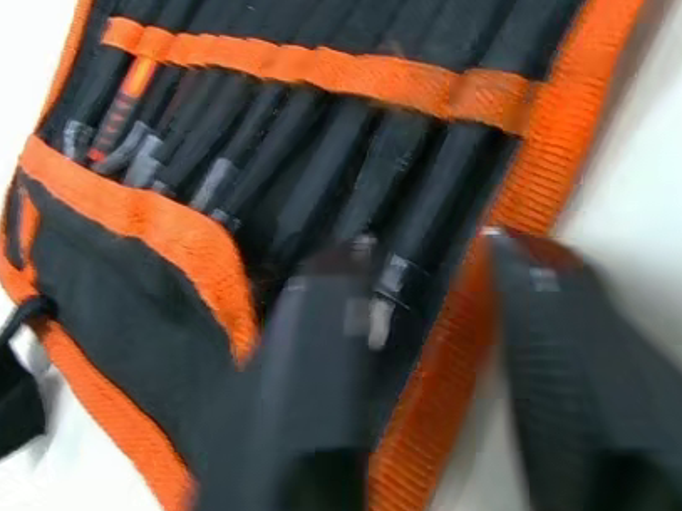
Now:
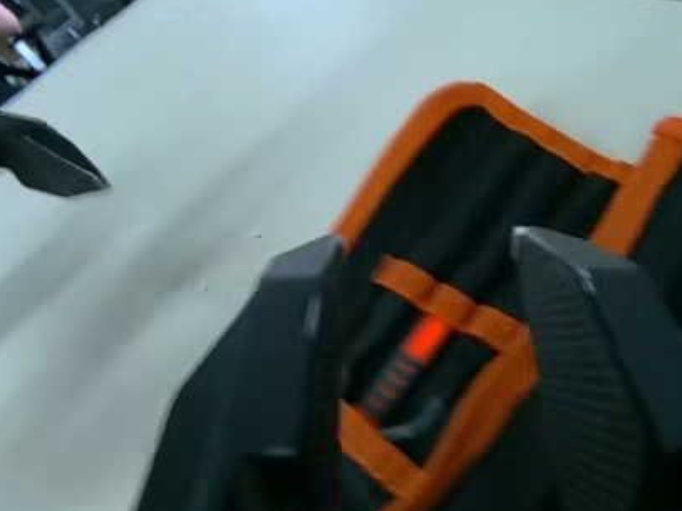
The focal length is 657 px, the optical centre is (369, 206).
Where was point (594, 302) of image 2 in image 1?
on the gripper
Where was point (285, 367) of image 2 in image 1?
on the gripper
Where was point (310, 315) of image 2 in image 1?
on the gripper
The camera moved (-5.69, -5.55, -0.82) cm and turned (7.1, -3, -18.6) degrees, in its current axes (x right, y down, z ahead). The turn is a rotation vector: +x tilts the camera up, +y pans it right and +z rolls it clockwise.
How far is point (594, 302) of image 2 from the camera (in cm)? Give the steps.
Match in image 1: it moves with the camera, so can't triangulate
Estimated depth ~ 7.3 cm
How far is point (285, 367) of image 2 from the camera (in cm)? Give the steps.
Match in image 1: it moves with the camera, so can't triangulate
Estimated depth ~ 6.7 cm
